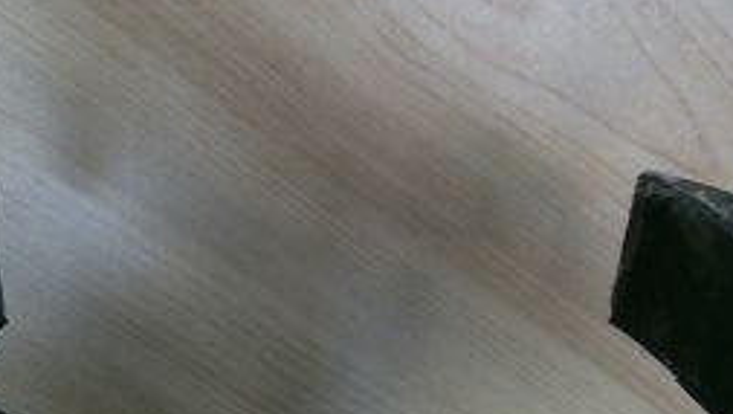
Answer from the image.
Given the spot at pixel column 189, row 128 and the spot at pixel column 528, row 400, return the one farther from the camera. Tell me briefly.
The spot at pixel column 528, row 400 is more distant.

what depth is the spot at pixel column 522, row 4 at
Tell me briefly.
Roughly 10.7 cm from the viewpoint.

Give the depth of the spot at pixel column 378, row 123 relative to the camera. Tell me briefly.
Somewhere near 11.1 cm.

